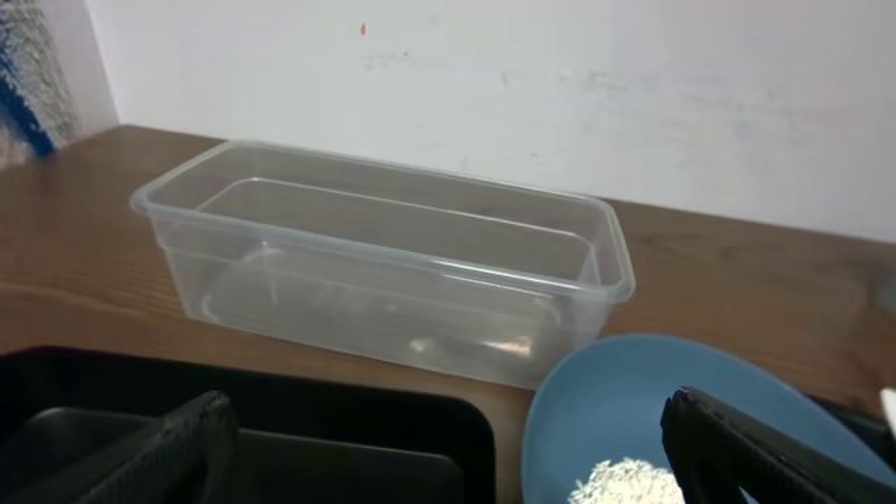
Q: find the forward offset of the black tray near (343, 443) from the fingertips along the gripper's pointing direction
A: 12 cm
Q: What move in the gripper's own frame would carry the fingertips to the smooth blue bowl near (592, 424)?
A: right by 8 cm; down by 13 cm; forward by 12 cm
Q: how much do i slide the jaws over and up or down so they're lined up on the black tray near (343, 443)
A: left by 6 cm; down by 14 cm
